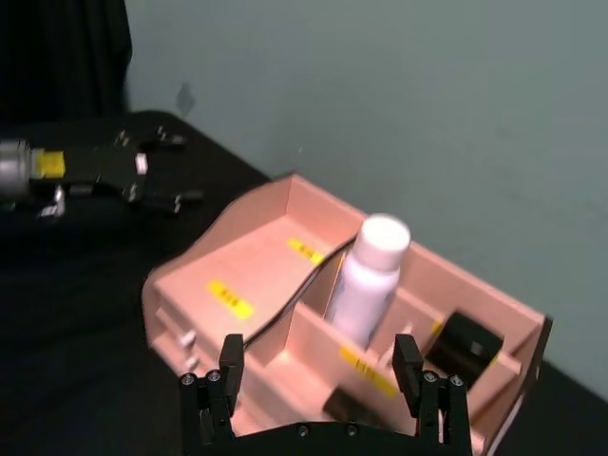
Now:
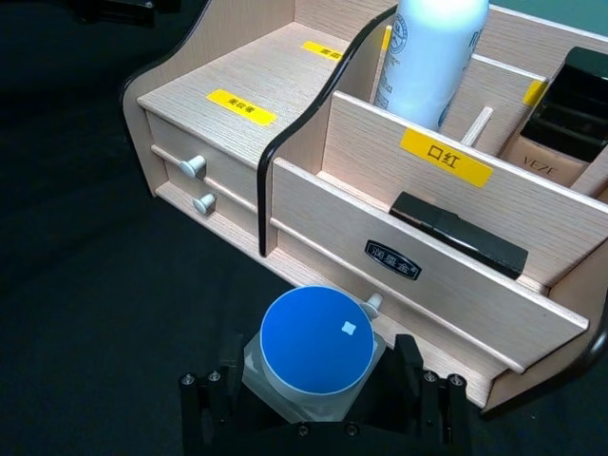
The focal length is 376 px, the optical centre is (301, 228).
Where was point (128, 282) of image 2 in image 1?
[113, 427]
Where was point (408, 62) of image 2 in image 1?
[345, 301]
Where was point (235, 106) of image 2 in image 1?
[224, 298]
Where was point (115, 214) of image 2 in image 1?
[115, 359]
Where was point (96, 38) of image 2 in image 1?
hidden
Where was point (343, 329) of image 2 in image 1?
out of view
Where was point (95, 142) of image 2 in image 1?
[111, 286]
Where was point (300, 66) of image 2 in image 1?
[280, 263]
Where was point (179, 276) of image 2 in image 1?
[155, 427]
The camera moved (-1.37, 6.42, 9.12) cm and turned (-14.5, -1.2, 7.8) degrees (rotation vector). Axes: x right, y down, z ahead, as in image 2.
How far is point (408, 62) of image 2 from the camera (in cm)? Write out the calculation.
Same point in image 1: (345, 301)
Lens distortion: small
With the camera's turn undone = (345, 301) rotated by (14.5, 1.2, -7.8) degrees = (355, 198)
Disparity in y = 198 - 62 = 136 px
Pixels from centre = 198 - 228 = -30 px
Depth = (focal length × move down - pixels from centre × move ahead) / disparity = (376 × 6.42 - (-30) × 9.12) / 136 = (2413.92 - (-273.6)) / 136 = 2687.52 / 136 = 19.8 cm
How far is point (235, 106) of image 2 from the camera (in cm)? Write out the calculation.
Same point in image 1: (224, 298)
Lens distortion: small
With the camera's turn undone = (224, 298) rotated by (14.5, 1.2, -7.8) degrees = (237, 211)
Disparity in y = 211 - 106 = 105 px
Pixels from centre = 211 - 228 = -17 px
Depth = (focal length × move down - pixels from centre × move ahead) / disparity = (376 × 6.42 - (-17) × 9.12) / 105 = (2413.92 - (-155.04)) / 105 = 2568.96 / 105 = 24.5 cm
